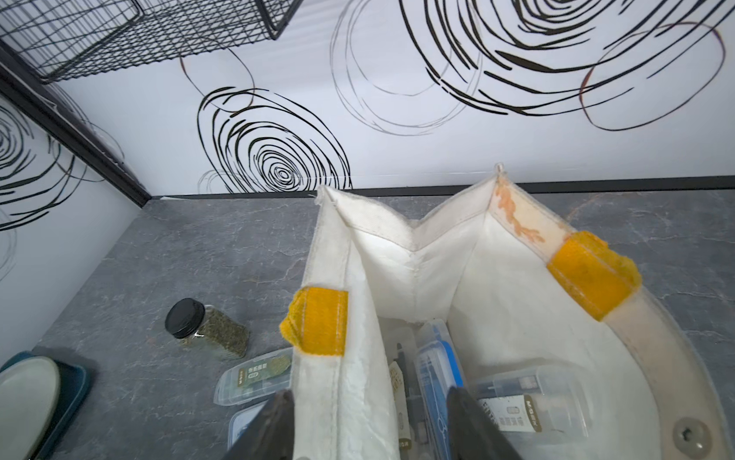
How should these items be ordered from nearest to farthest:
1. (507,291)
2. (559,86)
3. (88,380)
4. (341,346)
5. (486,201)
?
(341,346)
(486,201)
(507,291)
(559,86)
(88,380)

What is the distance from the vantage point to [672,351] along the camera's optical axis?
5.18 inches

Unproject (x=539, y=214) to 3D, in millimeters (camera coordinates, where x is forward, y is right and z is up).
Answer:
(179, 106, 9)

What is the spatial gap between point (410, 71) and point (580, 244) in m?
0.311

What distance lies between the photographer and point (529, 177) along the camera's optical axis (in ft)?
1.503

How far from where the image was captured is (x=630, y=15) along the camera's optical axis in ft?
0.964

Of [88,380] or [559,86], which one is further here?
[88,380]

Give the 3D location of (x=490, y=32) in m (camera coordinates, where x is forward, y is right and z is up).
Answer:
(0.336, 0.141, 0.210)

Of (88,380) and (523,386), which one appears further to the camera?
(88,380)

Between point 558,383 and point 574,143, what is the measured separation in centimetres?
33.4

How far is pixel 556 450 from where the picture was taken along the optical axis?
18.9 centimetres

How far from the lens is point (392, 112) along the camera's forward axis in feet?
1.446

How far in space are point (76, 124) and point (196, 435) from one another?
68.2cm

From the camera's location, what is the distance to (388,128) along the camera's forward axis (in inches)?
18.27

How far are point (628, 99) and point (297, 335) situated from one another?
445mm

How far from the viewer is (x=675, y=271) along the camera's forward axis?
321mm

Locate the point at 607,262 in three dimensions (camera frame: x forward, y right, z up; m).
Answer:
(0.154, 0.128, -0.016)

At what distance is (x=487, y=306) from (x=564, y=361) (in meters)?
0.078

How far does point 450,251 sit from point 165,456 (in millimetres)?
421

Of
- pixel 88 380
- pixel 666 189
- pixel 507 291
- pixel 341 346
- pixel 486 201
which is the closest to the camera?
pixel 341 346

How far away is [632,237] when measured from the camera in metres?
0.354

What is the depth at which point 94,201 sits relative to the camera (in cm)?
67.2

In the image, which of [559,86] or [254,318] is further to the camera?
[254,318]
